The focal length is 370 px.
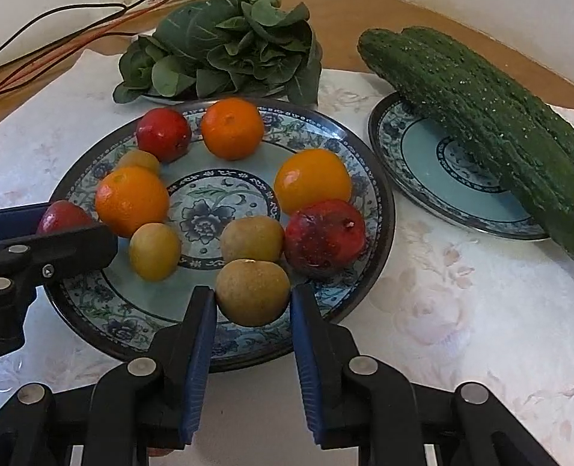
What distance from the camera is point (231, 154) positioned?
0.652 feet

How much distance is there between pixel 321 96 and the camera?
27.2cm

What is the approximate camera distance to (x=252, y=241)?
5.73 inches

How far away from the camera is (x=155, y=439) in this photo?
0.07 meters

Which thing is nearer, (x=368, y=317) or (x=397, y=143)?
(x=368, y=317)

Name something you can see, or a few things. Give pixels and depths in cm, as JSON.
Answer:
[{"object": "red apple", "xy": [62, 217], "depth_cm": 13.3}, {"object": "blue patterned plate", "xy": [369, 182], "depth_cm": 18.0}, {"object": "brown-yellow fruit", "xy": [251, 290], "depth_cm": 11.5}]

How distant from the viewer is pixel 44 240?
0.360ft

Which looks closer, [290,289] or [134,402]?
[134,402]

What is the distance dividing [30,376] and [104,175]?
0.400ft

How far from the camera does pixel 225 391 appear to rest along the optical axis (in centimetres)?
13.0

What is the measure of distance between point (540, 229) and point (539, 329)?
0.05m

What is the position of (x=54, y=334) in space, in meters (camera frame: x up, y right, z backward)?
(-0.049, -0.105, -0.141)

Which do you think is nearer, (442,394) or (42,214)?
(442,394)

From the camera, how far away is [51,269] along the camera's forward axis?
10.8 centimetres

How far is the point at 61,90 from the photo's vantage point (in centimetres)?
29.5

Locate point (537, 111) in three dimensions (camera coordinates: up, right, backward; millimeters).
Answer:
(68, 153, -176)

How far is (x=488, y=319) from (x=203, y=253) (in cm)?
13.5

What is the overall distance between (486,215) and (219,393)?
0.16 m
